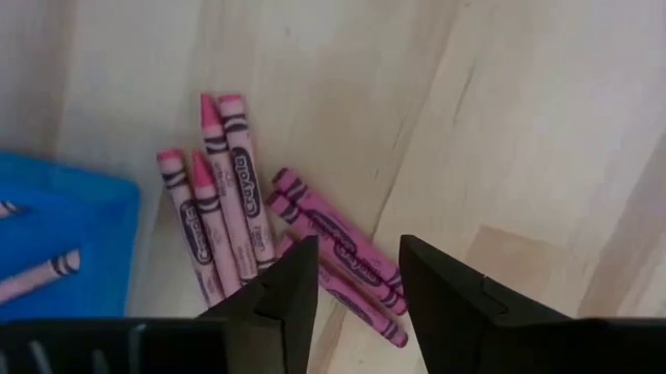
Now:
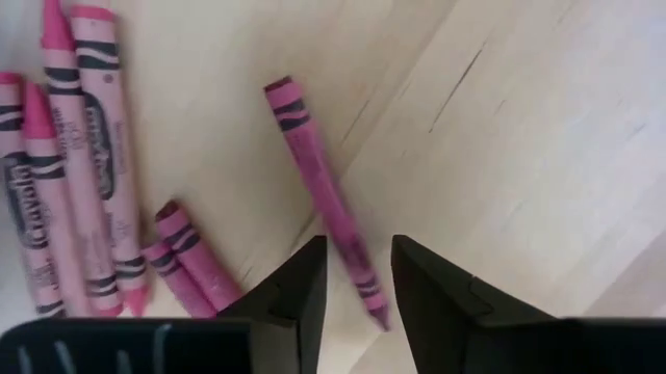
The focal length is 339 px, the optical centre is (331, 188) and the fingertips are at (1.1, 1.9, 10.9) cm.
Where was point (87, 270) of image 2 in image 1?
[242, 272]
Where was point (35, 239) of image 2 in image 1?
[203, 258]
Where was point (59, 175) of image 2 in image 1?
[219, 208]
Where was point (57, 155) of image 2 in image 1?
[216, 194]
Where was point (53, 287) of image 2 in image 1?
[219, 290]
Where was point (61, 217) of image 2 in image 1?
[223, 237]
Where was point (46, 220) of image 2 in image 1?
[211, 242]
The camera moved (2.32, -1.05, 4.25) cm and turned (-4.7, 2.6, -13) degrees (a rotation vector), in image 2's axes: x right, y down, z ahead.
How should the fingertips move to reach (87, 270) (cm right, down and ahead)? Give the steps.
Same point in image 1: (242, 272)
Lens distortion: small
Corrected for the turn = (242, 272) rotated by (4.7, -2.6, 13) degrees = (213, 220)
Disparity in x = 213 - 87 = 126 px
Pixels from centre = 213 - 331 = -118 px
Depth = (focal length * move right - pixels from centre * move ahead) / disparity = (339 * 2.32 - (-118) * 4.25) / 126 = (786.48 - (-501.5)) / 126 = 1287.98 / 126 = 10.2 cm
Right of the camera = (x - centre x) * depth / focal length = (87 - 331) * 10.2 / 339 = -7.3 cm
Down from the camera = (y - centre y) * depth / focal length = (270 - 188) * 10.2 / 339 = 2.5 cm
Offset = (right, down, depth) - fingertips = (-7.3, 2.5, 10.2) - (1.1, 1.9, 10.9) = (-8.4, 0.6, -0.7) cm
Between the fingers? no
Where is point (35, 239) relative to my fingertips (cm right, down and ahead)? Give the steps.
Same point in image 1: (203, 258)
Lens distortion: small
Corrected for the turn = (203, 258) rotated by (4.7, -2.6, 13) degrees = (177, 198)
Disparity in x = 177 - 35 = 142 px
Pixels from centre = 177 - 331 = -154 px
Depth = (focal length * move right - pixels from centre * move ahead) / disparity = (339 * 2.32 - (-154) * 4.25) / 142 = (786.48 - (-654.5)) / 142 = 1440.98 / 142 = 10.1 cm
Right of the camera = (x - centre x) * depth / focal length = (35 - 331) * 10.1 / 339 = -8.8 cm
Down from the camera = (y - centre y) * depth / focal length = (239 - 188) * 10.1 / 339 = 1.5 cm
Offset = (right, down, depth) - fingertips = (-8.8, 1.5, 10.1) - (1.1, 1.9, 10.9) = (-9.9, -0.4, -0.8) cm
Between the fingers? no
